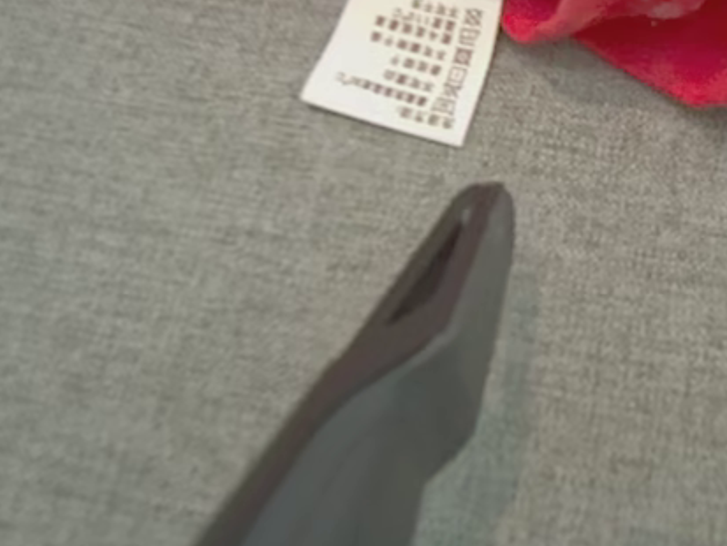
How far apart, point to point, are the spot at pixel (300, 57) and the spot at pixel (645, 295), in inches?
Answer:
Roughly 2.6 in.
How far apart, point to point, are the spot at pixel (409, 229) and the spot at pixel (94, 531), in inches?
Answer:
Roughly 2.2 in.
How far apart, point to point, are the spot at pixel (155, 339) and the spot at pixel (159, 159), in inches?
Answer:
Roughly 1.1 in.
